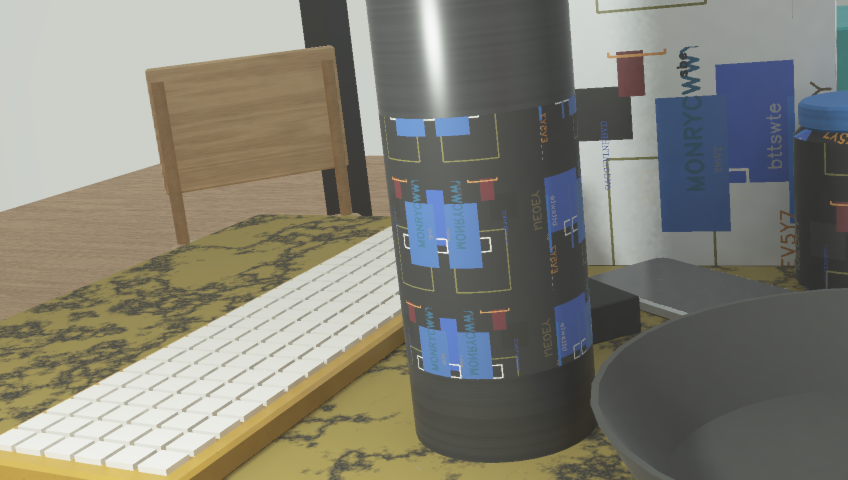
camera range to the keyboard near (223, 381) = 0.563 metres
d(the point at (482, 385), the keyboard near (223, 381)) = 0.165 metres
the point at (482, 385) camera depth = 0.465 metres
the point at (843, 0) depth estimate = 4.623 metres
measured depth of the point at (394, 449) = 0.497 metres
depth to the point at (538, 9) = 0.434 metres
